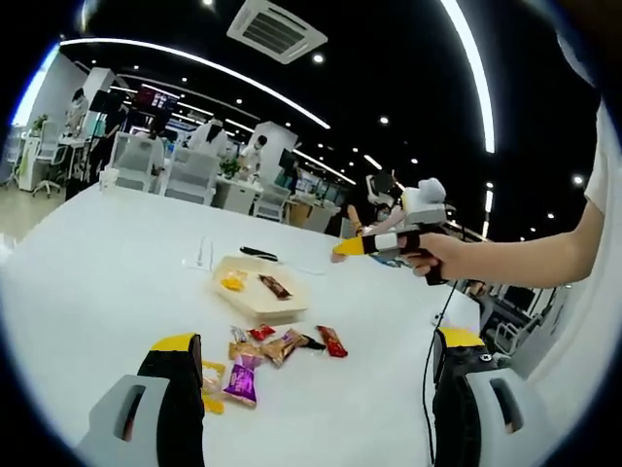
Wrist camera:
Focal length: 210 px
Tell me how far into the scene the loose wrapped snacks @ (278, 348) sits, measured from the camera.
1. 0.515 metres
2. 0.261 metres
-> 2
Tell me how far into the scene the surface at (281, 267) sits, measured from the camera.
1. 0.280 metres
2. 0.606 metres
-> 2
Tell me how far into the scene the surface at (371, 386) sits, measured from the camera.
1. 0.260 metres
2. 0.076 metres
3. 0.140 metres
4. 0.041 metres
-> 1
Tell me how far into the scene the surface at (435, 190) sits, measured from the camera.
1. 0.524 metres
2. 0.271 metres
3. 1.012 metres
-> 2
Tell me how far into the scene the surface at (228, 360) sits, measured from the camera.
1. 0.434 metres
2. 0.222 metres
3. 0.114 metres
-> 2
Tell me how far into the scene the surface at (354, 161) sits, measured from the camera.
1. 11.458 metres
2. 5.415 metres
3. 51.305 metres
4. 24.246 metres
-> 2
